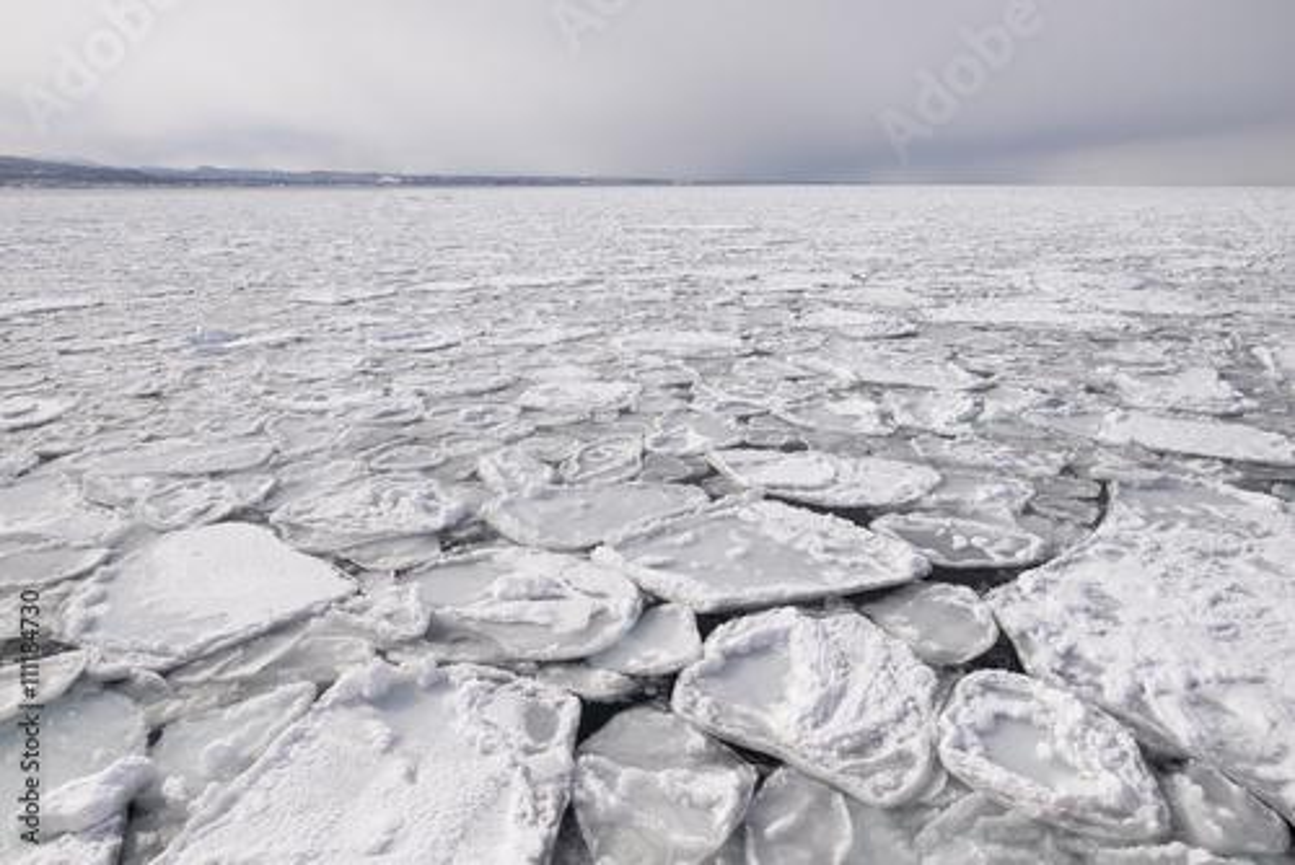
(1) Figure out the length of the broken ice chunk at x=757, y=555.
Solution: around 5.9 ft
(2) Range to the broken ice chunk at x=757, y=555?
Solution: around 15.4 ft
